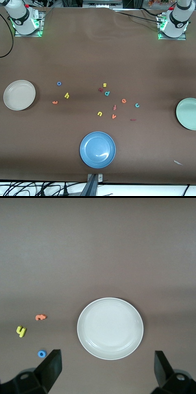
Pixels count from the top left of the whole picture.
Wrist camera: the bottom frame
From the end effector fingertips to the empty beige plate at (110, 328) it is 332 millimetres.
